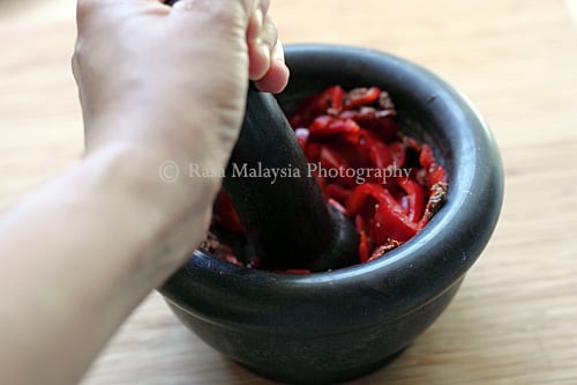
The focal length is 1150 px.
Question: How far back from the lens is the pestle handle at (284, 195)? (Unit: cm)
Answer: About 49.8cm.

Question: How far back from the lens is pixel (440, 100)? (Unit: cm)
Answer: About 53.5cm.

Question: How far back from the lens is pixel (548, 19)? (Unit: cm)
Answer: About 72.1cm.

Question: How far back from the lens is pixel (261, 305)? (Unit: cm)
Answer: About 46.0cm.

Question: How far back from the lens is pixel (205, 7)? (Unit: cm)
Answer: About 41.8cm.

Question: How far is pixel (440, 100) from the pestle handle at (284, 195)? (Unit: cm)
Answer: About 9.3cm.

